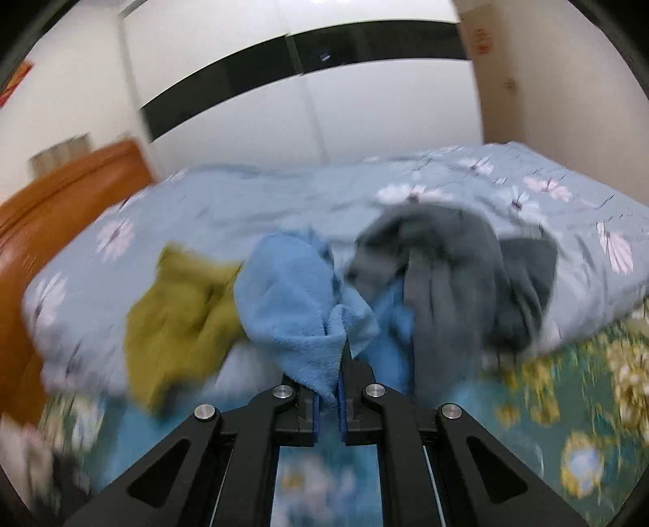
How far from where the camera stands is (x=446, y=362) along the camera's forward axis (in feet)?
0.621

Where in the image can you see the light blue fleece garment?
[300,308]

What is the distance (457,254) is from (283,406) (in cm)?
21.9

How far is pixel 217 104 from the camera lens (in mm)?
1119

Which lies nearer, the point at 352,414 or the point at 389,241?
the point at 352,414

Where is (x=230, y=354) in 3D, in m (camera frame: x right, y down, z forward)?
(-0.134, 0.111, 0.328)

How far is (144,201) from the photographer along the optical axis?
71.1 centimetres

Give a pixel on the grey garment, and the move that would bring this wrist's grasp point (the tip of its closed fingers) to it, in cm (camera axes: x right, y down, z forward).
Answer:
[458,276], offset (12.6, -3.7, 7.8)

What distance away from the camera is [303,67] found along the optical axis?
100.8cm

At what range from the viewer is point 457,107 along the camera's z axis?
1.079 m

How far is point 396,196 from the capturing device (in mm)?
604

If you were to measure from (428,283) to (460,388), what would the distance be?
0.133 m

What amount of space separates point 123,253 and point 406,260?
74.7 cm

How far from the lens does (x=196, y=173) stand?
0.964m

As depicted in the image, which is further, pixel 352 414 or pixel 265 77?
pixel 265 77

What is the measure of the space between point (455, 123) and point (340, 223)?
1.271 m

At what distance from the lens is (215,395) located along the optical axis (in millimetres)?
309

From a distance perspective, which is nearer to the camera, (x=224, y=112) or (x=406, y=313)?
(x=406, y=313)

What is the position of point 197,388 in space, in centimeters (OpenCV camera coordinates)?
(-19.0, 16.9, 31.4)
